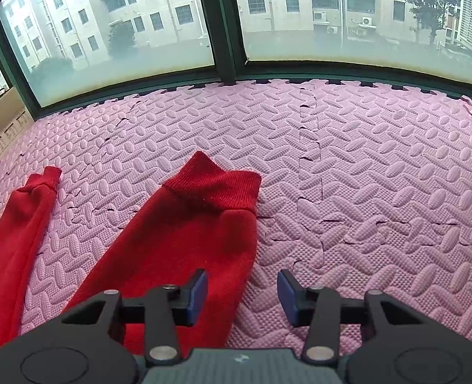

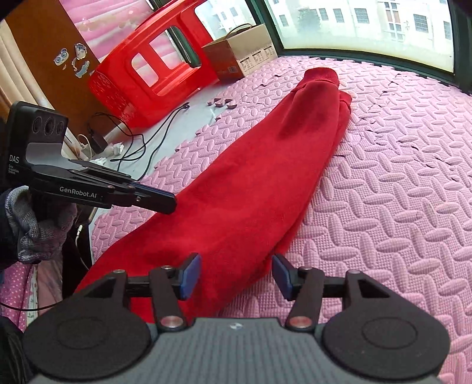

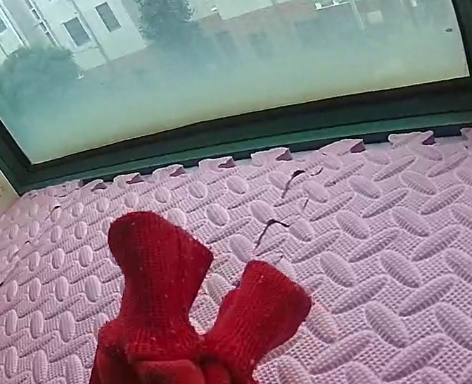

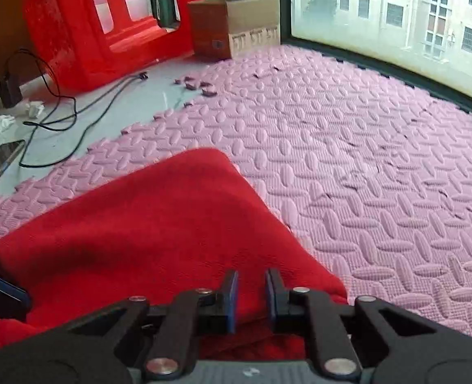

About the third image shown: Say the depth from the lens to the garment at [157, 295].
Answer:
Maybe 13.3 cm.
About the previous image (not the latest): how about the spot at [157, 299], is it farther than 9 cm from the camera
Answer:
yes
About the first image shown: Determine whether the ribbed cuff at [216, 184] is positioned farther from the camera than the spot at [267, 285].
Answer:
yes
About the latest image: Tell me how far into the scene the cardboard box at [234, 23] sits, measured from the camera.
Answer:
58.2 cm from the camera.
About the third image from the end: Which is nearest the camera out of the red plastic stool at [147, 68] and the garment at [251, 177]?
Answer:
It looks like the garment is nearer.
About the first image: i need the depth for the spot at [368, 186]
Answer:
22.4 cm, roughly.
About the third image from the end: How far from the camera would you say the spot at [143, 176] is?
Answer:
Close to 40.5 cm.
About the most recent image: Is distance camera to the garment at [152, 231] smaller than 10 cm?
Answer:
no
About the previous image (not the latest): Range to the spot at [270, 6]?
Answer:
Somewhere near 41.3 cm.
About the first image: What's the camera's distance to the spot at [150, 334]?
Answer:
I'd estimate 6.1 cm.
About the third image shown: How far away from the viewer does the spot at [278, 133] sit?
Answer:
45.3 cm or so.
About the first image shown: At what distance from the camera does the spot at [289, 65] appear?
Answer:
Close to 42.1 cm.
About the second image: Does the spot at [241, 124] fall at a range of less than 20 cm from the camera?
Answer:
no
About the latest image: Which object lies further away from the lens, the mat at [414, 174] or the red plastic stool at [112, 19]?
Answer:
The red plastic stool is the farther one.
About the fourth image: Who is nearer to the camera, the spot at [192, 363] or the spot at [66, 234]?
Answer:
The spot at [192, 363], by the look of it.
